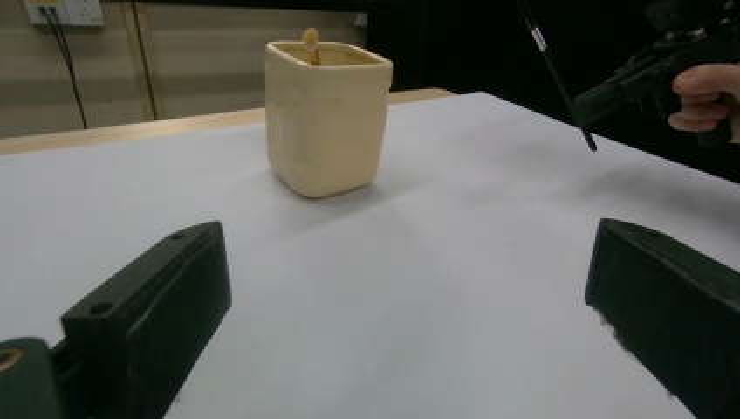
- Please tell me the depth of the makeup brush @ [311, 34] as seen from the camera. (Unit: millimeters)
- Roughly 237 mm from the viewpoint.
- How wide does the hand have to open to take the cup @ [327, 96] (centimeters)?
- About 10 cm, judging by the image.
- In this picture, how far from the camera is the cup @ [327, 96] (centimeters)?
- Looks like 26 cm.
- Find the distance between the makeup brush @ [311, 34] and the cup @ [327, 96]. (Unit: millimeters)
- roughly 42 mm
